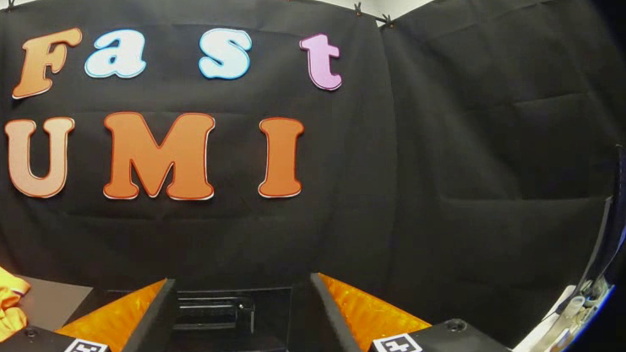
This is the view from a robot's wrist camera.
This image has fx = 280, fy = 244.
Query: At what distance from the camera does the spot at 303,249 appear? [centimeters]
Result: Roughly 103.1 centimetres.
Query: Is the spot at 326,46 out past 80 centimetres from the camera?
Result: Yes.
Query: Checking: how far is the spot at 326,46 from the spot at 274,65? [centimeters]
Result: Roughly 31.7 centimetres.
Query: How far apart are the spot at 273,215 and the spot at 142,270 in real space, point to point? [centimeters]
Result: Roughly 52.1 centimetres.
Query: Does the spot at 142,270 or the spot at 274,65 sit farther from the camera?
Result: The spot at 274,65.
